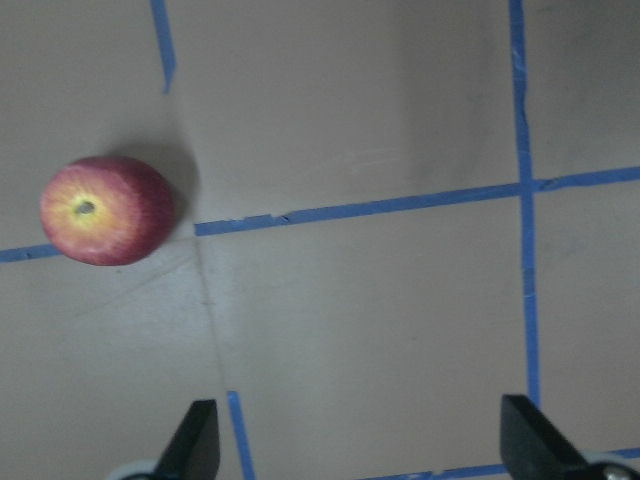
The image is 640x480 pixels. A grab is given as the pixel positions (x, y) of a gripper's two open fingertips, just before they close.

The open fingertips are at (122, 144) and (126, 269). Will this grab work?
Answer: Yes

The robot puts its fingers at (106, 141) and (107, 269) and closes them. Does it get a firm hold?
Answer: Yes

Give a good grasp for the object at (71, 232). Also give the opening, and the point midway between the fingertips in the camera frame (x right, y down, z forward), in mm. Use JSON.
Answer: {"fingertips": [[84, 146], [142, 269]], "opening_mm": 90, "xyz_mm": [-141, -20, 316]}

